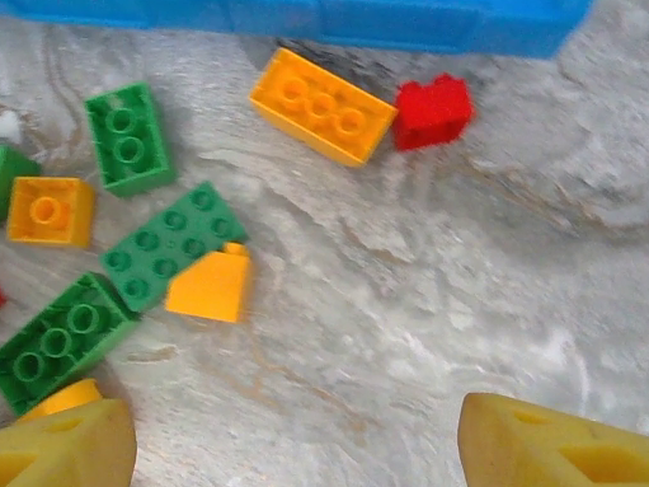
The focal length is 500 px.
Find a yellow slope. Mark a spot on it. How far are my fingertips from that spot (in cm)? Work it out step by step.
Where the fingertips would meet: pixel (298, 421), depth ≈ 9.3 cm
Yellow slope: pixel (211, 284), depth ≈ 21.3 cm
Forward = object depth − fingertip depth = 21.3 − 9.3 = 12.0 cm
Right of the fingertips ≈ -3.6 cm
Down from the fingertips ≈ -1.4 cm
Distance = √(forward² + right² + down²) = √(12.0² + (-3.6)² + (-1.4)²) = 12.6 cm
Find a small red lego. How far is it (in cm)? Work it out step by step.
Position in the image: (434, 109)
Edges: (395, 119), (472, 103)
Size in pixels = √((472 − 395)² + (119 − 103)²) = 79 px
Physical size ≈ 3.5 cm
Distance from the camera = focal length × physical size / size in pixels = 500 × 3.5 / 79 = 22.2 cm
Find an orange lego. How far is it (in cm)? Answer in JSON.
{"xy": [323, 106], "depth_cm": 23.9}
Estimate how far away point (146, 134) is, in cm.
24.7
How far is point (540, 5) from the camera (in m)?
0.201
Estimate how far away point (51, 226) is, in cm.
23.6
